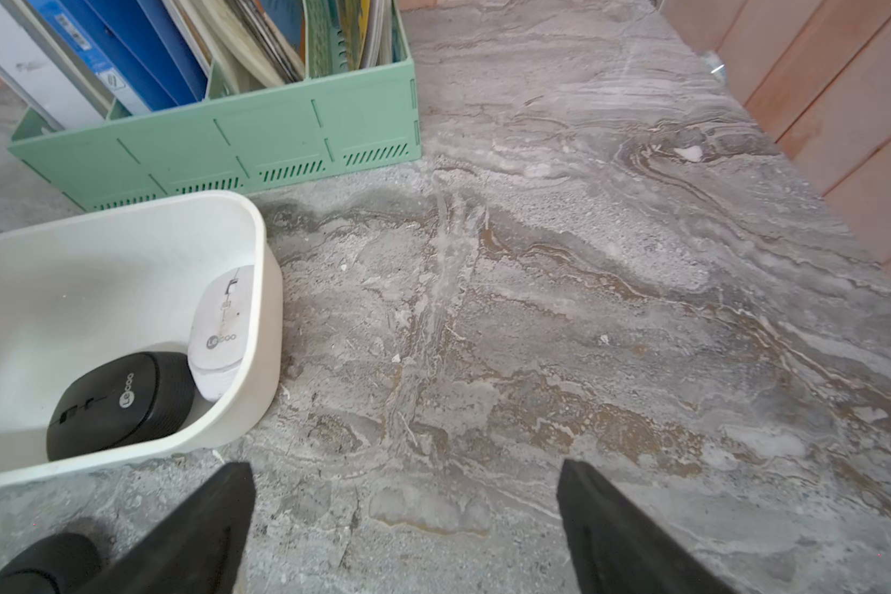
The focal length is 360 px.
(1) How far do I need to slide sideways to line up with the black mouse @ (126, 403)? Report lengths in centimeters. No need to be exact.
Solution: 18 centimeters left
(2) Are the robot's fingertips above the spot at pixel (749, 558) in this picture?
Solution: yes
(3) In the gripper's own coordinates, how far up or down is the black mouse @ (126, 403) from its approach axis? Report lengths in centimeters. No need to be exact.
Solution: 8 centimeters down
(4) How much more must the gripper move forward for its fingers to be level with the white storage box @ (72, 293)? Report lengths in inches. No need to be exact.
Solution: 8 inches
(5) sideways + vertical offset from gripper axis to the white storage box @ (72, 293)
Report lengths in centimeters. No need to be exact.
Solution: 30 centimeters left; 7 centimeters down
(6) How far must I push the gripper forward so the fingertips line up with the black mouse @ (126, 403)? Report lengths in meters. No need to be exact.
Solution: 0.11 meters
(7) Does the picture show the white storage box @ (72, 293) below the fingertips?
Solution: no
